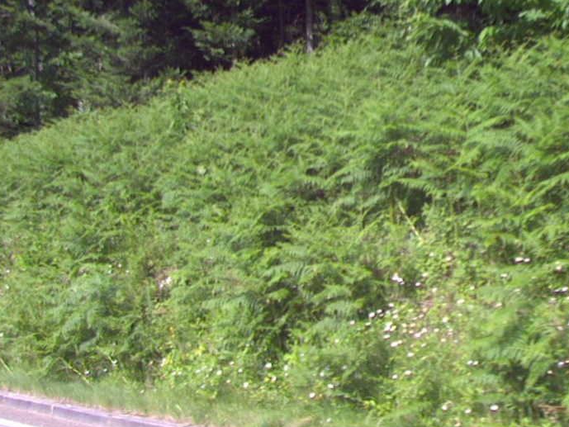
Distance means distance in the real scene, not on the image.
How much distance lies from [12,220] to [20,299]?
1130mm

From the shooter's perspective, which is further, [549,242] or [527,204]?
[527,204]

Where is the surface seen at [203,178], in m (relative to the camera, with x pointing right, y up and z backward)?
(-1.11, 0.46, -11.46)

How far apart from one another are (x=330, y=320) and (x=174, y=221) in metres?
3.05

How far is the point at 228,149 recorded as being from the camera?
10.9m

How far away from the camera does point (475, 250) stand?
710cm

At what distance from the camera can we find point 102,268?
9.26 m

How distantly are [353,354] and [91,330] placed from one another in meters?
3.63

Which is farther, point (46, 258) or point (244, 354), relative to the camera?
point (46, 258)

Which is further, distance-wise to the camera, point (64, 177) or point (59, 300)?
point (64, 177)

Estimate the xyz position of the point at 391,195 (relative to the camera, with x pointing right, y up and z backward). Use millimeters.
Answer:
(1138, 177, -8703)

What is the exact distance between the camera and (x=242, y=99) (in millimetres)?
12055

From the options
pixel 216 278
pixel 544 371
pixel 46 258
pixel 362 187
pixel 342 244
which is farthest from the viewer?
pixel 46 258

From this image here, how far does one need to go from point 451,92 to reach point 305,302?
2.76 metres

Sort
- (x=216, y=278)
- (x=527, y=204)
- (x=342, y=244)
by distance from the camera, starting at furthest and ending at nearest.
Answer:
(x=216, y=278) → (x=342, y=244) → (x=527, y=204)

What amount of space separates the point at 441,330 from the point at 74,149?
783cm

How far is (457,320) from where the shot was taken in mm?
6793

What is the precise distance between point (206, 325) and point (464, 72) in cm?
394

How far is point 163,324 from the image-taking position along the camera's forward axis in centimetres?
921

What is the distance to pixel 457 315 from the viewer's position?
6.80 meters

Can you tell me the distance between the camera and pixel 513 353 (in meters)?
5.54

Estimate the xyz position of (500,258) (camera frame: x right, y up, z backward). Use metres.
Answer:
(1.89, -0.39, -7.14)

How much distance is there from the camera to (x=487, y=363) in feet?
19.9
